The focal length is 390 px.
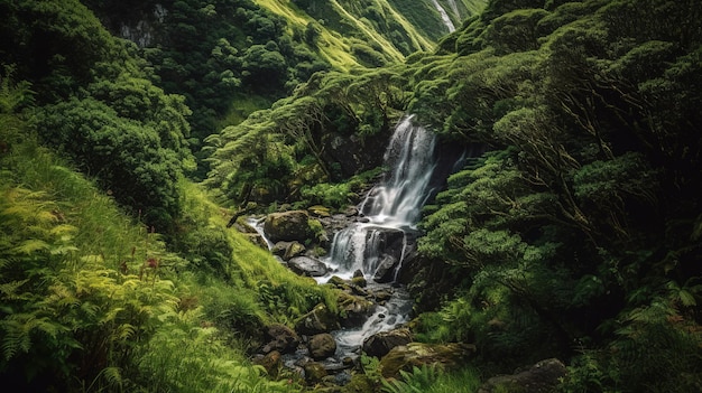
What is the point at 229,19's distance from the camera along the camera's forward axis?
69.4m

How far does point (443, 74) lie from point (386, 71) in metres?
8.91

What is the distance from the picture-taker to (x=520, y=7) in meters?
24.3

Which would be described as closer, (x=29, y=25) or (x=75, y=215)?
(x=75, y=215)

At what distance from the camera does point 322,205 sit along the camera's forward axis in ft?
108

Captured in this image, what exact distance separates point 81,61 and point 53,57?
2.60ft

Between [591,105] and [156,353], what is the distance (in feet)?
37.4

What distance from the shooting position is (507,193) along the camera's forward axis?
41.1ft

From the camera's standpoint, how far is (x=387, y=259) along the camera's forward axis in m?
23.4

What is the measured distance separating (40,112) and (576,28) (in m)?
13.5

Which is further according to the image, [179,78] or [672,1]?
[179,78]

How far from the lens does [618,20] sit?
34.1 feet

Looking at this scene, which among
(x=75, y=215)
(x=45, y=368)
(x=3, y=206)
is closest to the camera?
(x=45, y=368)

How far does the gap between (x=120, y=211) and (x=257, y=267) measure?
26.4ft

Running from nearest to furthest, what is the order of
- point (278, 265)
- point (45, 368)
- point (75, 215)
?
1. point (45, 368)
2. point (75, 215)
3. point (278, 265)

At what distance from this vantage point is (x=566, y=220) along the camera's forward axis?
12.0m

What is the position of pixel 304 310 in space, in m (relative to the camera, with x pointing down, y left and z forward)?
(4.78, 1.94, 16.48)

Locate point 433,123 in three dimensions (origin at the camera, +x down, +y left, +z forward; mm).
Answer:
(-4654, -5263, 25188)

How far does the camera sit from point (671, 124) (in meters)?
8.83

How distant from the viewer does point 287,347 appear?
1383cm

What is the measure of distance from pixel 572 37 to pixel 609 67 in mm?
1746

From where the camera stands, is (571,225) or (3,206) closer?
(3,206)

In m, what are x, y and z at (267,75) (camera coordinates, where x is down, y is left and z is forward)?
(-20.20, 13.94, 65.81)
